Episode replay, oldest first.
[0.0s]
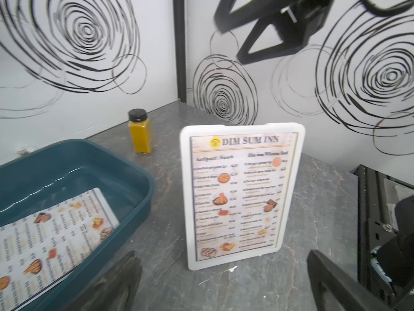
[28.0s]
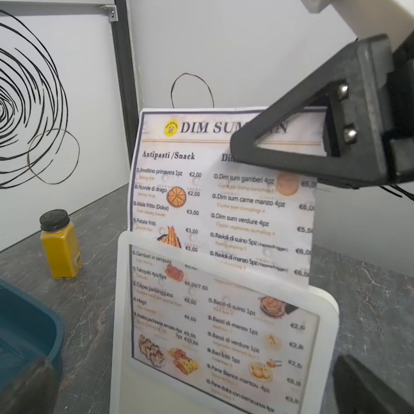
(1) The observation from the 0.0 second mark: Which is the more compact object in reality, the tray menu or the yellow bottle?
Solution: The yellow bottle.
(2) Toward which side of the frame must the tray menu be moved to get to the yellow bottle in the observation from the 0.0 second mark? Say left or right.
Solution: Left.
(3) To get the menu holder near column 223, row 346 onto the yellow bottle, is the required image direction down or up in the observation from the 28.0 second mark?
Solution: Up.
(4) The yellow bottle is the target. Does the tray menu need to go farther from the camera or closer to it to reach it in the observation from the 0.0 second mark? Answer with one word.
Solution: Farther.
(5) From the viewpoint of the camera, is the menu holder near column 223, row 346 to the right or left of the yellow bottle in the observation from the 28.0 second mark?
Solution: Right.
